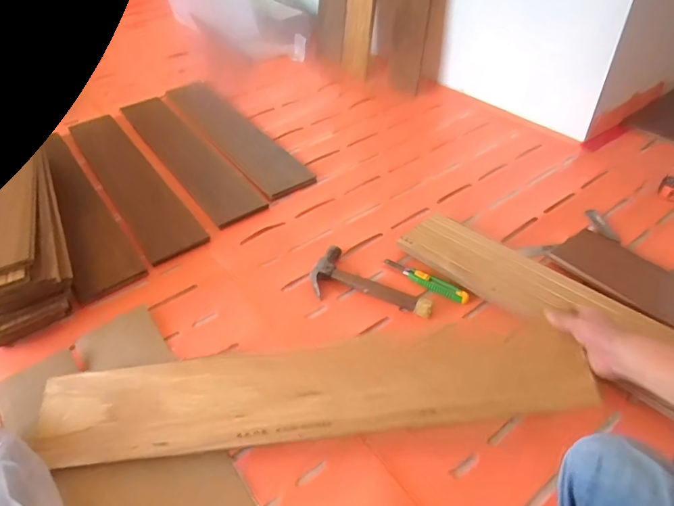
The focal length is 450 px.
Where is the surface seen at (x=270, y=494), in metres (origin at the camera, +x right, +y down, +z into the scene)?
(-0.103, 0.373, 0.692)

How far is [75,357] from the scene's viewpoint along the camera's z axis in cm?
88.2

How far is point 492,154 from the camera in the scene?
1363 millimetres

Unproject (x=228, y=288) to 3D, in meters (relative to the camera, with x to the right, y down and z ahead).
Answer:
(-0.244, 0.080, 1.002)

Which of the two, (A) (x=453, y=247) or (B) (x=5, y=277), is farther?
(A) (x=453, y=247)

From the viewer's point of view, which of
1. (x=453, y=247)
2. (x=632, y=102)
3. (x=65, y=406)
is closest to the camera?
(x=65, y=406)

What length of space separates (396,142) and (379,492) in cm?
101.7

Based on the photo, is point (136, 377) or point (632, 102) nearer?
point (136, 377)

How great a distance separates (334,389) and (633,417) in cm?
51.2

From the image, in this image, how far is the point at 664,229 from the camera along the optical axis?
1027mm

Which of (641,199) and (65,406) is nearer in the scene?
(65,406)

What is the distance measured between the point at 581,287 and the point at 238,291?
717 mm

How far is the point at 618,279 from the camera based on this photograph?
3.156 ft

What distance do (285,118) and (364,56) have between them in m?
0.41

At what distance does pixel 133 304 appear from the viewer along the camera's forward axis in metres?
1.01

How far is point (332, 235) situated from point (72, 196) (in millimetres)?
768

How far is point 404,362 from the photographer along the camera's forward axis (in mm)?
734

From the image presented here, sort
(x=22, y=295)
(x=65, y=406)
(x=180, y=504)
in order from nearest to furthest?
(x=180, y=504), (x=65, y=406), (x=22, y=295)

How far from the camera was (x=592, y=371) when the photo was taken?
0.67 metres

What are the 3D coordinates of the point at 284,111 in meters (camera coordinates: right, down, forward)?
(-0.187, -0.506, 1.604)

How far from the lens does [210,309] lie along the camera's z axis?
3.169 ft

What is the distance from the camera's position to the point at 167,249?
3.700ft

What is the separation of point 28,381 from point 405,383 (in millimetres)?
683
